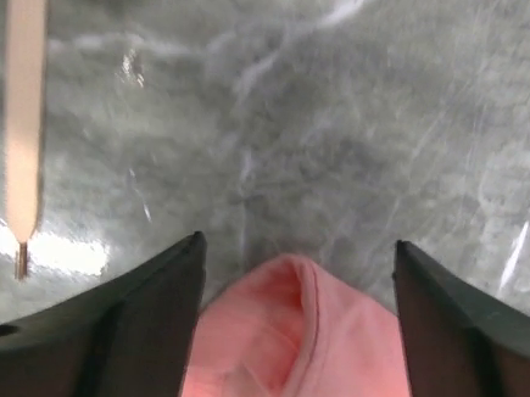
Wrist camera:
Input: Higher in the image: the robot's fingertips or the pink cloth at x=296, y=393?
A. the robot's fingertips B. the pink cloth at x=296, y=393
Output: A.
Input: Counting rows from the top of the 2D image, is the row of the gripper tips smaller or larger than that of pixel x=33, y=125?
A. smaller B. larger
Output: B.
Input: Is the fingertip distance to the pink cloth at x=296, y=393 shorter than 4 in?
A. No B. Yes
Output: B.
